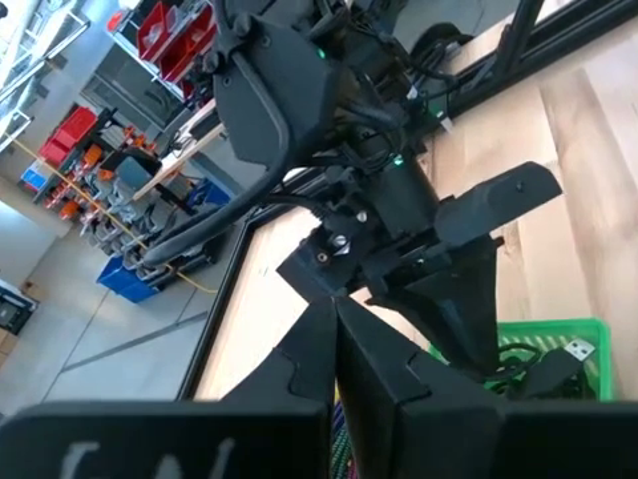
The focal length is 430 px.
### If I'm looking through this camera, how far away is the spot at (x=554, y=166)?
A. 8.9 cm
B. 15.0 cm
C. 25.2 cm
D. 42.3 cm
D

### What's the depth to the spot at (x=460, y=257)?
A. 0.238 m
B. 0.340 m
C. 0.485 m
A

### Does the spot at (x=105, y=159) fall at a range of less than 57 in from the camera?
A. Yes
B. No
B

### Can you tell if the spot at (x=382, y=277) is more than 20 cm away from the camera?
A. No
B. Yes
B

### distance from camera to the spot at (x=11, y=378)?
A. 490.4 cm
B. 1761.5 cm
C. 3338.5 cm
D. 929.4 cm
A

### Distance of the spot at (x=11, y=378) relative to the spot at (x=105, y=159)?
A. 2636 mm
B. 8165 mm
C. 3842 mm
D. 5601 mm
C

